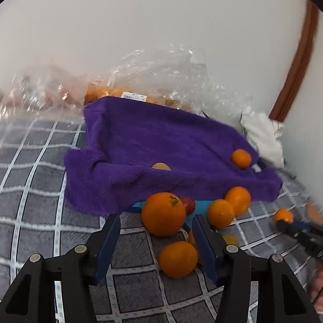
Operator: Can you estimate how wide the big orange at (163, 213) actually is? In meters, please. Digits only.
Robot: 0.042
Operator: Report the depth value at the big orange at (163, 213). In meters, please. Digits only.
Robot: 0.137
